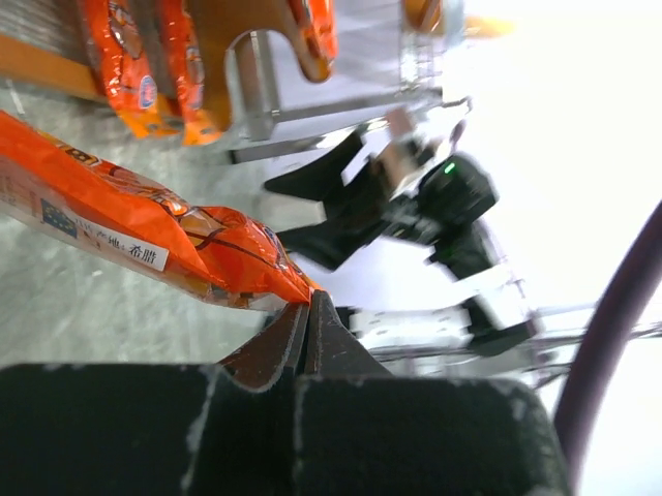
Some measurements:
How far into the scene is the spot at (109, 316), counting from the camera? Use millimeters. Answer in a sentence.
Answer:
I'd estimate 296mm.
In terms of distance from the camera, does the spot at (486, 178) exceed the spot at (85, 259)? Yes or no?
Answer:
yes
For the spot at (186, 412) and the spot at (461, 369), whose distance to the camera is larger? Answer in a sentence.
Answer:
That would be the spot at (461, 369).
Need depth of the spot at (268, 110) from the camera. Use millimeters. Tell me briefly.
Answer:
610mm, roughly.
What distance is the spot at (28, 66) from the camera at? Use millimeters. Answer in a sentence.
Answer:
It's 217mm away.
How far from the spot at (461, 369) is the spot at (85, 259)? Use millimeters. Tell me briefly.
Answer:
About 965mm, straight-line.
